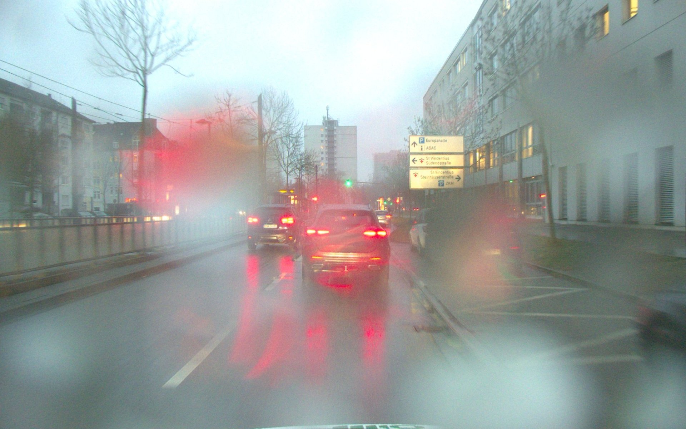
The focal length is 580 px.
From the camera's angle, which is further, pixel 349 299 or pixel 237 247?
pixel 237 247

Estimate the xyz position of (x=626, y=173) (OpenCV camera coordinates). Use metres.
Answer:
(12.49, -1.60, 25.95)

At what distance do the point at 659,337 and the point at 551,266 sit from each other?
8.81 metres

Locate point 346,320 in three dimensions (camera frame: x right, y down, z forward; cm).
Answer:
(-5, 203, 1119)

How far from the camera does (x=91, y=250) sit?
11908 millimetres

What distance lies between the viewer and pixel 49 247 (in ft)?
33.8

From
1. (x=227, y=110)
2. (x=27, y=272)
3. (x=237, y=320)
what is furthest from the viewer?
(x=227, y=110)

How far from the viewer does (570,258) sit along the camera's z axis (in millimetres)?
13804

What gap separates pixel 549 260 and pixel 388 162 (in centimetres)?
1522

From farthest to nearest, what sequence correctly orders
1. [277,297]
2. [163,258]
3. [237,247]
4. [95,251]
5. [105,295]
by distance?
[237,247] → [163,258] → [95,251] → [277,297] → [105,295]

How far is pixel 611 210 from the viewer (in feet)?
90.0

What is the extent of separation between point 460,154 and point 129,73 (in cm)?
1690

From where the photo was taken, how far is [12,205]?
91.9 feet

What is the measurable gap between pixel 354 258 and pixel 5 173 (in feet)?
201

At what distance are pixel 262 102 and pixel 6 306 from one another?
1372 inches

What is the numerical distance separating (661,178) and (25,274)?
2265 centimetres

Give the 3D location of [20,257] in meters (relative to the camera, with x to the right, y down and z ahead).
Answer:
(-5.32, 0.73, 9.36)

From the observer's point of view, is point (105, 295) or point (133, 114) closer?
point (105, 295)

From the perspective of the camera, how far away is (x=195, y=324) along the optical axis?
7886mm

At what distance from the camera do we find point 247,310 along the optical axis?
8785 mm

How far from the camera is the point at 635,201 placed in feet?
83.7

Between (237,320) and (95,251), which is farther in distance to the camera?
(95,251)

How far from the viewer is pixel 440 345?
2827 centimetres
